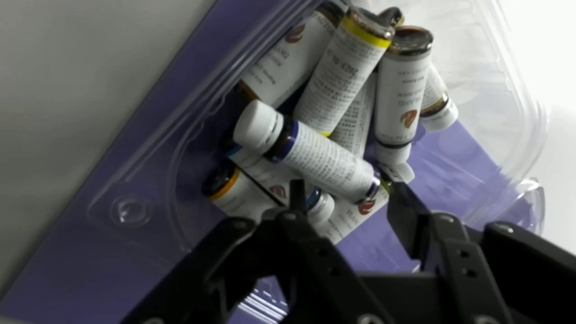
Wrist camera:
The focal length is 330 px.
- Judging by the image, how wide do you think the white-capped bottle at (276, 136) is? [cm] Round it.
- 2 centimetres
- What is the depth value of the white-capped bottle at (276, 136)? [cm] Round it.
- 15 centimetres
